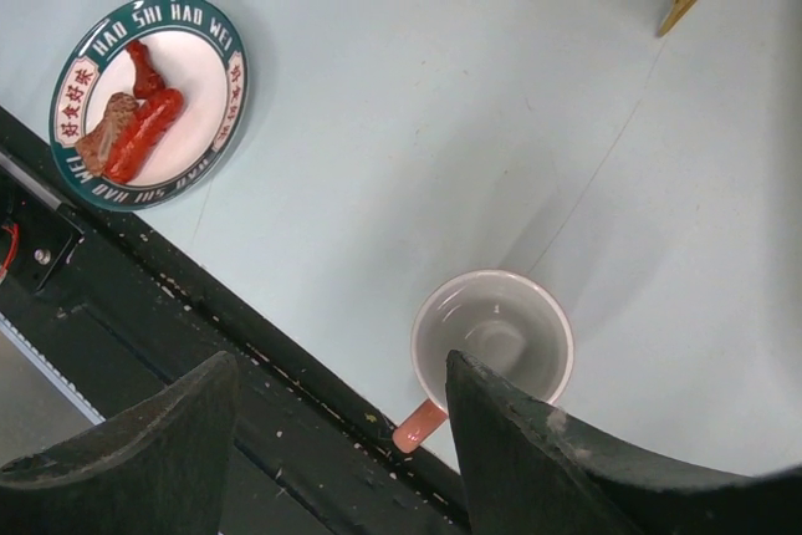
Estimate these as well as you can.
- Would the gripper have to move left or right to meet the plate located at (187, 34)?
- Looks like left.
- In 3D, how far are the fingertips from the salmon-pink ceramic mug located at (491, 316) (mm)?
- The fingertips are 223 millimeters from the salmon-pink ceramic mug located at (491, 316).
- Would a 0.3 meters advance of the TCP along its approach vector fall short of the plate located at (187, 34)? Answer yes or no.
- yes
